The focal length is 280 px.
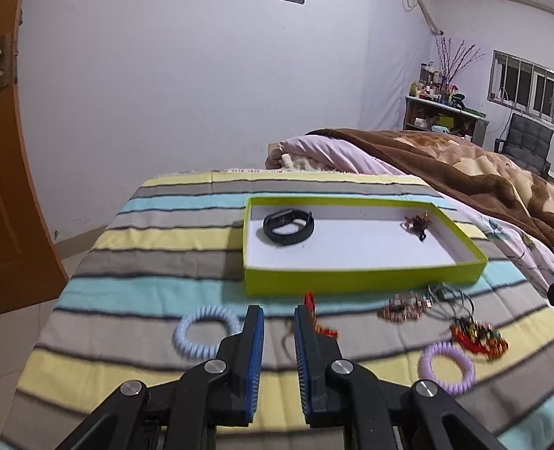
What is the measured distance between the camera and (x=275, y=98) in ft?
4.743

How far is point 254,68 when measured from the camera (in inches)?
50.69

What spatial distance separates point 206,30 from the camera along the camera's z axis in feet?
3.431

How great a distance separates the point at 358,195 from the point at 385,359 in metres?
0.316

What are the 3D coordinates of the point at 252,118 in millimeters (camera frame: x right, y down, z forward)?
(-136, -579, 1420)

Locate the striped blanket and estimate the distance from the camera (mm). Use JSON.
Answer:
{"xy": [114, 251], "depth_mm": 294}

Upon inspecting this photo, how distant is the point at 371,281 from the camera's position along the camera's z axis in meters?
0.246

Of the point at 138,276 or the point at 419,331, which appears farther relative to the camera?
the point at 138,276

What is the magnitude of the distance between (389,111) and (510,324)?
2296 millimetres

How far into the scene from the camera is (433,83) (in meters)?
2.135

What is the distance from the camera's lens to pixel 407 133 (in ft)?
3.462

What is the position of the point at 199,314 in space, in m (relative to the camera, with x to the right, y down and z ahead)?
(-0.068, 0.077, 0.224)

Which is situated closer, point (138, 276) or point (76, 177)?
point (138, 276)

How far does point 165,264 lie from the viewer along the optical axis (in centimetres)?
28.0

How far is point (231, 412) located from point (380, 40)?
7.684ft

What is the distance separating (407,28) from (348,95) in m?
1.069

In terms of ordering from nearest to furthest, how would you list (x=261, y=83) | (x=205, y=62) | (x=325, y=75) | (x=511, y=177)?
(x=511, y=177)
(x=205, y=62)
(x=261, y=83)
(x=325, y=75)

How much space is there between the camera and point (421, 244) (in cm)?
33.2
